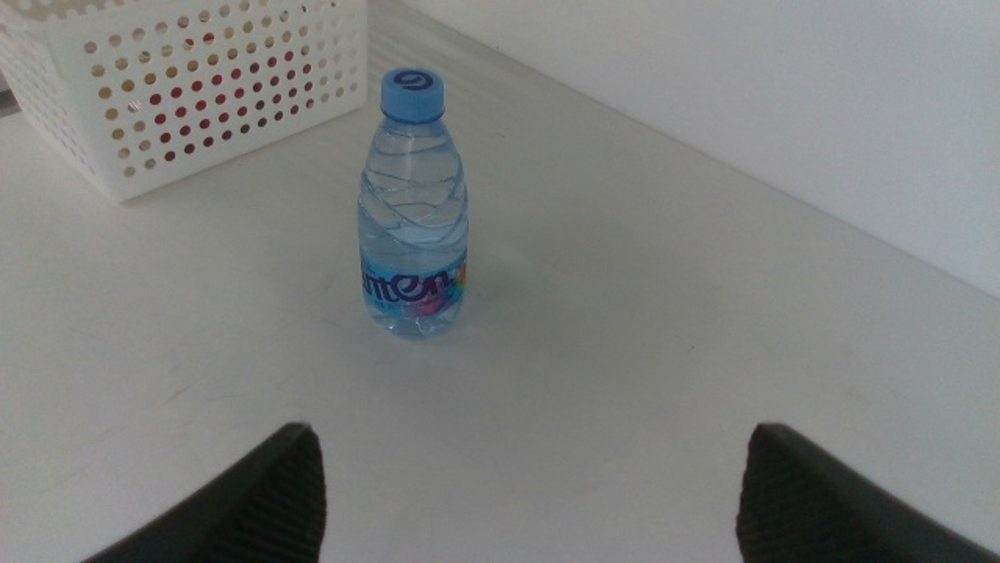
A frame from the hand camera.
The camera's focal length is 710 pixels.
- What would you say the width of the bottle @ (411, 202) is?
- 0.059 metres
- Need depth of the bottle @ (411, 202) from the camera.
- 0.374 metres
